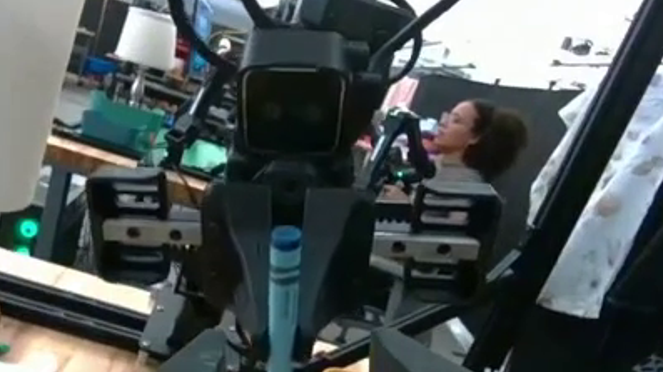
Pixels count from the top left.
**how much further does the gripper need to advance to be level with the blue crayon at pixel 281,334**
about 6.2 centimetres

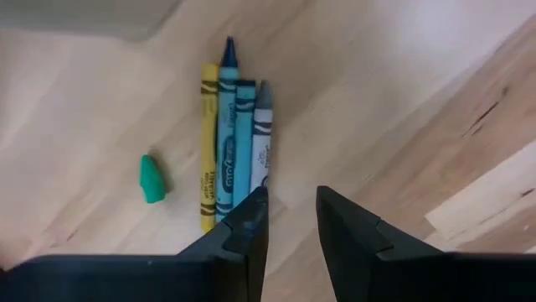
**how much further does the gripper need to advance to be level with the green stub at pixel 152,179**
about 2.4 centimetres

